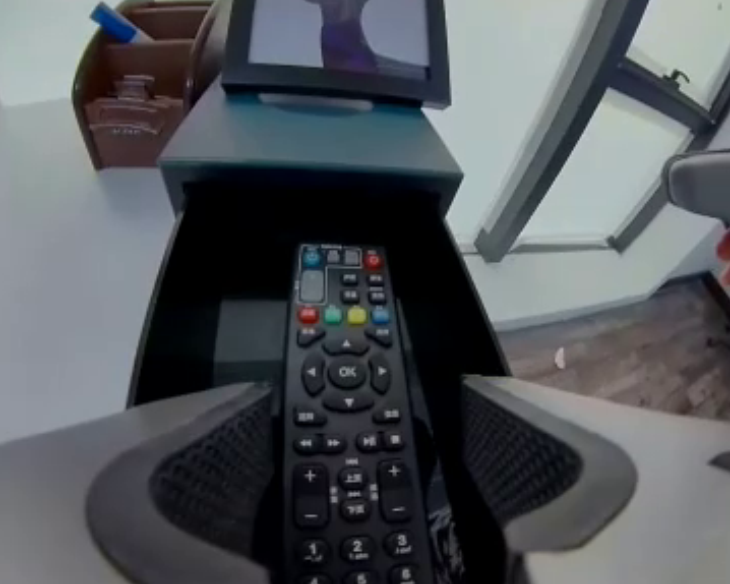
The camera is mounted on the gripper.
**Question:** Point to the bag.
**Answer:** can't see any bag

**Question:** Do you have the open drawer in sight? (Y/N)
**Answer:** Y

